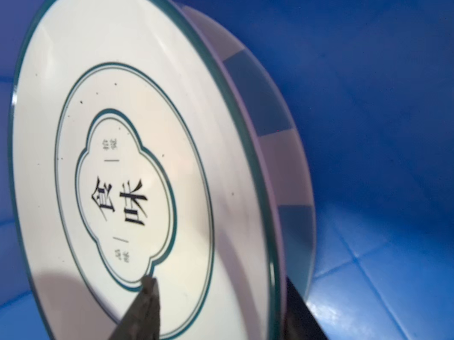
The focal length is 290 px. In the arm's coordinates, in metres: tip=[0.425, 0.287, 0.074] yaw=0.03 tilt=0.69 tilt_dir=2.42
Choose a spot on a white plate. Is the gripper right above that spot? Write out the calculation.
White plate: at (133, 162)
Spot straight below the gripper: (219, 286)
Offset right in the image ≈ -0.052 m
Offset up in the image ≈ 0.035 m
Image right, in the arm's axes = (cos(yaw), sin(yaw)) = (cos(0.03), sin(0.03)) = (1.000, 0.030)
Image up, in the arm's axes = (-sin(yaw), cos(yaw)) = (-0.030, 1.000)
Move = offset right × image right + offset up × image up = -0.052 × (1.000, 0.030) + 0.035 × (-0.030, 1.000) = (-0.053, 0.033) m
New position = tip + move = (0.425, 0.287) + (-0.053, 0.033) = (0.372, 0.320) m
Distance to move = √((-0.053)² + 0.033²) = 0.062 m
Lined up (within 0.02 m)? 0.062 ≥ 0.02, so no
